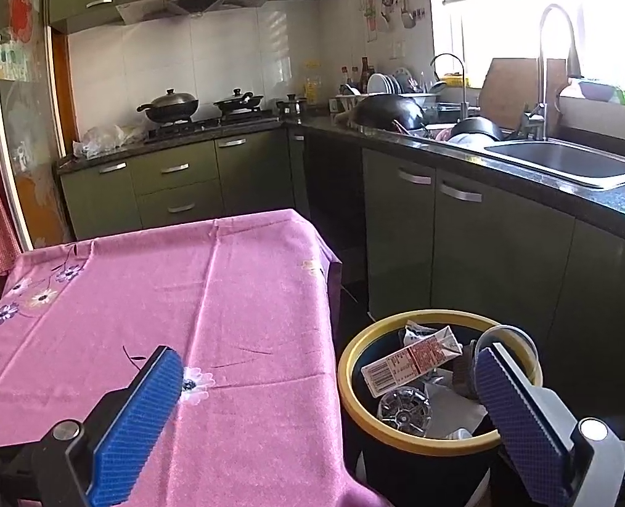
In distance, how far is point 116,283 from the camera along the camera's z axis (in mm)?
554

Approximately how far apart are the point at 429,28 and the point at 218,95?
1.364 m

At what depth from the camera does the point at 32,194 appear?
134.5 centimetres

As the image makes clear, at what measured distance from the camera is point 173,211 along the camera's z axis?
76.73 inches

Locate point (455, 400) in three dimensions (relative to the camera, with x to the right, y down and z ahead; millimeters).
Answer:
(174, 181, 419)

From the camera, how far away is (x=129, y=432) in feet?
0.261

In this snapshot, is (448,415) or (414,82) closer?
(448,415)

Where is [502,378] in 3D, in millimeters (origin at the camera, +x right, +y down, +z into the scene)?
(53, 35, 93)

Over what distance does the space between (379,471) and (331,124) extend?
145.0cm

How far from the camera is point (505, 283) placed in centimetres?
72.2

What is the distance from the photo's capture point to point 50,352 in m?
0.392

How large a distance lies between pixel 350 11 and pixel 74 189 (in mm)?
1867

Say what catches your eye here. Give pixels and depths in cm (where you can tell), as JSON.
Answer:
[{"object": "clear plastic cup", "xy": [404, 410]}, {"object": "sink", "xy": [567, 163], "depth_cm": 86.8}, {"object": "pink tablecloth", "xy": [155, 323], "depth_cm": 44.7}]

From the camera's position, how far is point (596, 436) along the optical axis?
6.0cm

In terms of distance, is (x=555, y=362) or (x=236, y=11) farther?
(x=236, y=11)

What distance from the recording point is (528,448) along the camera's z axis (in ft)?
0.243

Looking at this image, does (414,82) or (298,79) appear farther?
(298,79)

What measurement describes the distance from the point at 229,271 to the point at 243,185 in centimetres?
152.8
